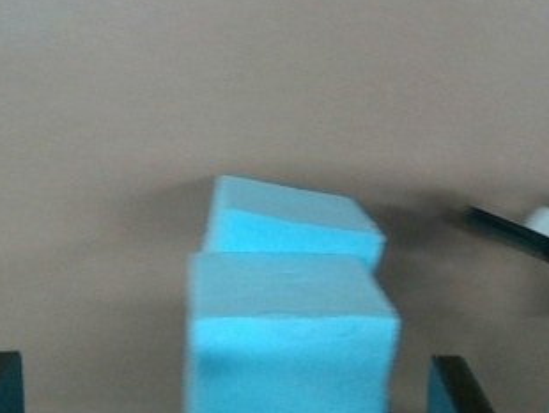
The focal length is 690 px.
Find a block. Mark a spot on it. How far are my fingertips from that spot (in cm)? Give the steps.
Where the fingertips would meet: pixel (228, 370), depth ≈ 16.4 cm
Block: pixel (291, 334), depth ≈ 18.8 cm
Forward = object depth − fingertip depth = 18.8 − 16.4 = 2.4 cm
Right of the fingertips ≈ 1.6 cm
Down from the fingertips ≈ -0.1 cm
Distance = √(forward² + right² + down²) = √(2.4² + 1.6² + (-0.1)²) = 2.9 cm
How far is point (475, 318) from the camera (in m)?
0.340
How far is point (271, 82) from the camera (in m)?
0.315
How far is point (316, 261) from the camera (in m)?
0.239
